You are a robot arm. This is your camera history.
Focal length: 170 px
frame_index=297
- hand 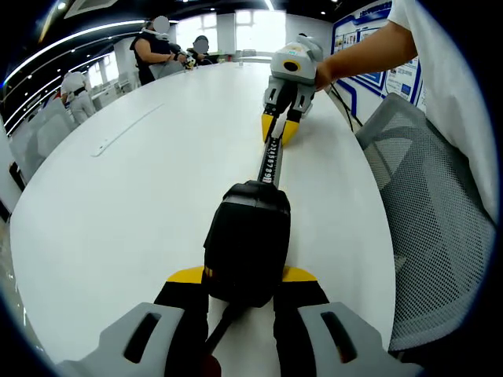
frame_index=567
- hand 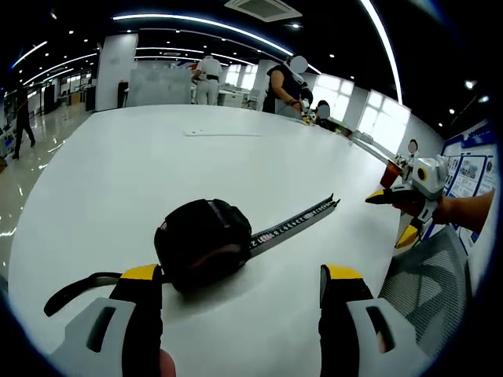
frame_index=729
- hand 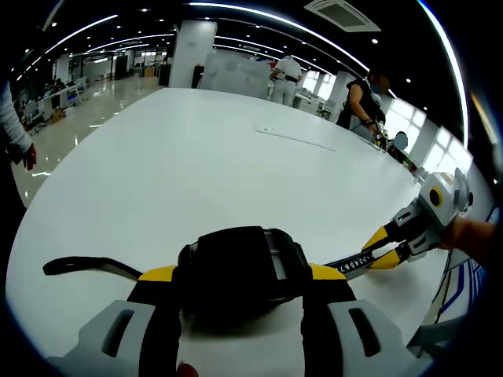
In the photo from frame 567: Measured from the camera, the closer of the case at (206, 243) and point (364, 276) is the case at (206, 243).
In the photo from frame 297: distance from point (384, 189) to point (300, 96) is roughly 23.5 cm
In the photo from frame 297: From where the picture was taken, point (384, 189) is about 24.3 cm away.
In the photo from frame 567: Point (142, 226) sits 18.1 cm from the camera.
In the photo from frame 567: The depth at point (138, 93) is 72.4 cm.
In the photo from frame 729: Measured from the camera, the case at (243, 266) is 7.3 cm away.
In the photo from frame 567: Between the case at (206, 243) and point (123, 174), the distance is 26.3 cm.
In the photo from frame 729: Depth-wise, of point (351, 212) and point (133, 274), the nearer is point (133, 274).
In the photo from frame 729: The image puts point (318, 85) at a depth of 519.5 cm.
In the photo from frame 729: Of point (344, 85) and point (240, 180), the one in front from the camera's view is point (240, 180).
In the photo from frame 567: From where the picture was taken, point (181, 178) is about 28.5 cm away.
